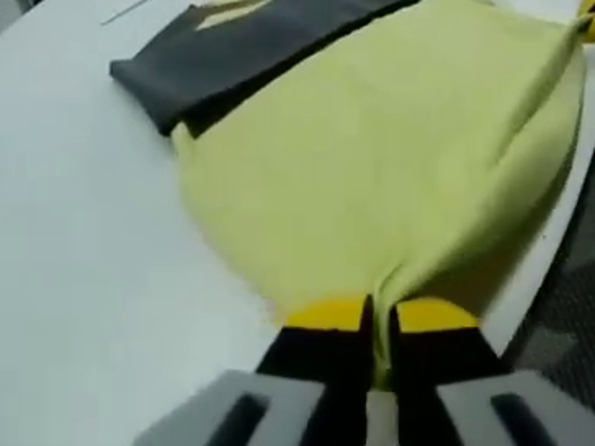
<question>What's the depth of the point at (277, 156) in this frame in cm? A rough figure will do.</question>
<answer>about 19 centimetres</answer>
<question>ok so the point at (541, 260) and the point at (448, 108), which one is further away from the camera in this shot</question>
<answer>the point at (448, 108)</answer>
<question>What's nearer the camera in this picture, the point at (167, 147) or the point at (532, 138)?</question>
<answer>the point at (532, 138)</answer>
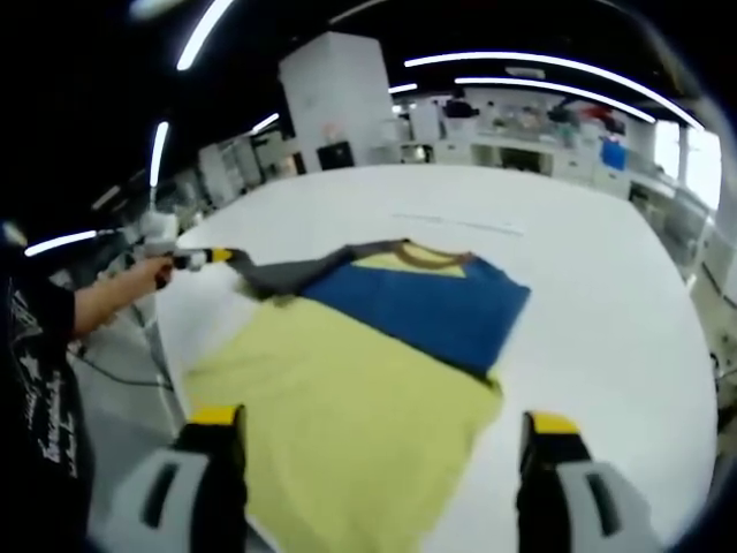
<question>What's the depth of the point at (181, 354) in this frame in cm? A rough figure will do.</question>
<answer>about 33 centimetres</answer>
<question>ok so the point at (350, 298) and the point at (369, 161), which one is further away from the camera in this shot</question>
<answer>the point at (369, 161)</answer>
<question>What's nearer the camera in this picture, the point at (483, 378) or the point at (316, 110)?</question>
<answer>the point at (483, 378)</answer>
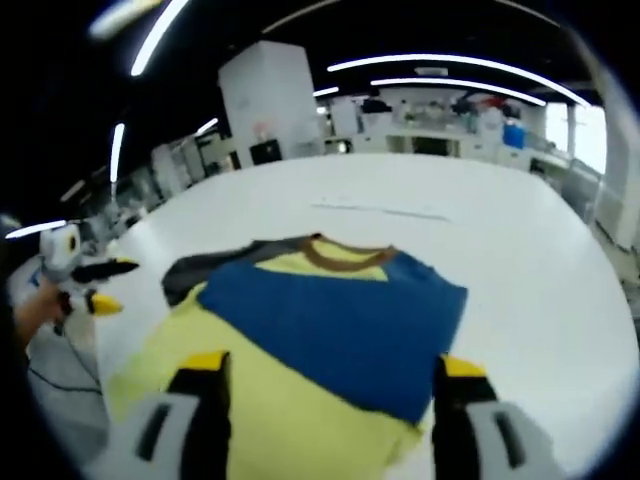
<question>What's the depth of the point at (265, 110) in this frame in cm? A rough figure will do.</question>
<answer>about 230 centimetres</answer>
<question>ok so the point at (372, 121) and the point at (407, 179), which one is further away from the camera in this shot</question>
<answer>the point at (372, 121)</answer>
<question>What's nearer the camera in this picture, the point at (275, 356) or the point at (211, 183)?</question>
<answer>the point at (275, 356)</answer>
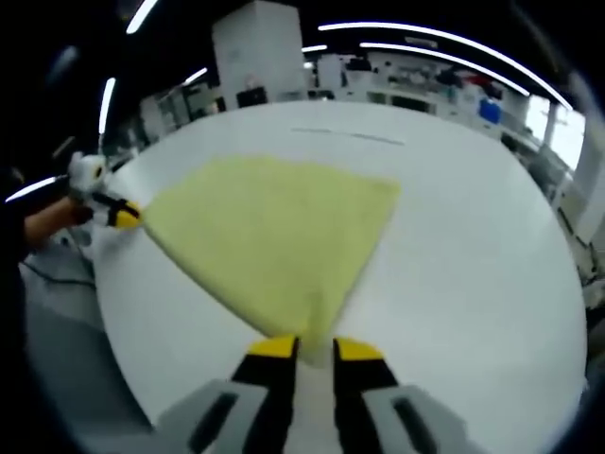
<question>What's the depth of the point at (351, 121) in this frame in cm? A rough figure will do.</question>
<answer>about 46 centimetres</answer>
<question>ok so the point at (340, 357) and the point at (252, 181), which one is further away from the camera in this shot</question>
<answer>the point at (252, 181)</answer>
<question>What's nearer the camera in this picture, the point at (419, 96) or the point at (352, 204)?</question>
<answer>the point at (352, 204)</answer>
